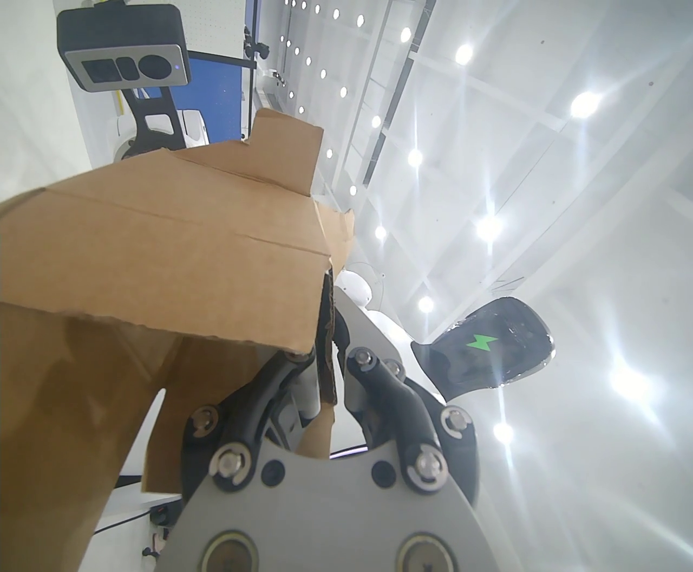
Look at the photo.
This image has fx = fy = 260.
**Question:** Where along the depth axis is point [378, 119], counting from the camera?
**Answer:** 5.48 m

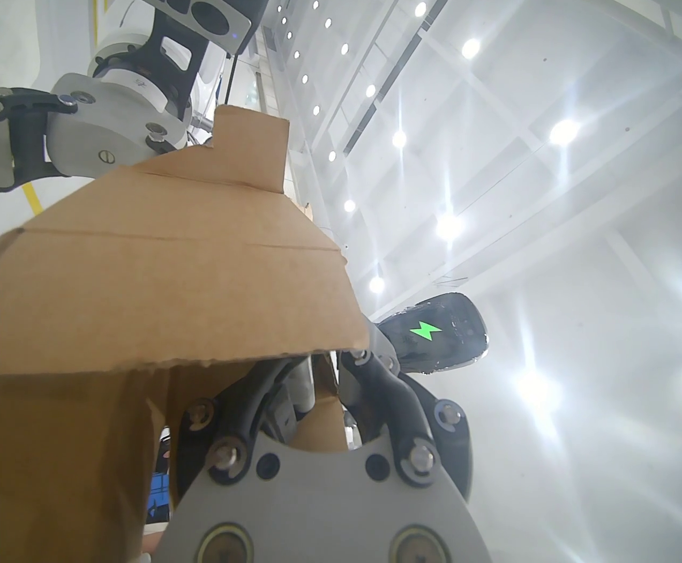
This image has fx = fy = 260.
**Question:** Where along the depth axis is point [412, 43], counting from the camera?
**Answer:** 4.74 m

